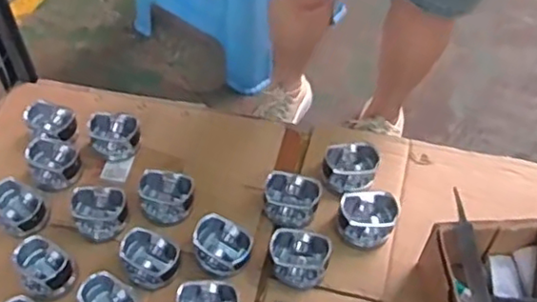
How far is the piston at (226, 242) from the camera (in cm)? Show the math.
Edges: (221, 215), (221, 278)
Physical span ≈ 8.3 cm
Span in pixels = 278 - 215 = 63 px
Focal length ≈ 610 px
Distance = focal length × physical span / span in pixels = 610 × 8.3 / 63 = 80.4 cm
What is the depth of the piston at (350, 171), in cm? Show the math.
Edges: (321, 165), (378, 165)
Physical span ≈ 8.3 cm
Span in pixels = 378 - 321 = 57 px
Distance = focal length × physical span / span in pixels = 610 × 8.3 / 57 = 88.8 cm
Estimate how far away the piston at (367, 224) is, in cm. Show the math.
Edges: (336, 218), (398, 218)
Physical span ≈ 8.4 cm
Span in pixels = 398 - 336 = 62 px
Distance = focal length × physical span / span in pixels = 610 × 8.4 / 62 = 82.6 cm
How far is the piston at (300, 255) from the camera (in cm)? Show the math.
Edges: (268, 255), (331, 255)
Physical span ≈ 8.3 cm
Span in pixels = 331 - 268 = 63 px
Distance = focal length × physical span / span in pixels = 610 × 8.3 / 63 = 80.4 cm
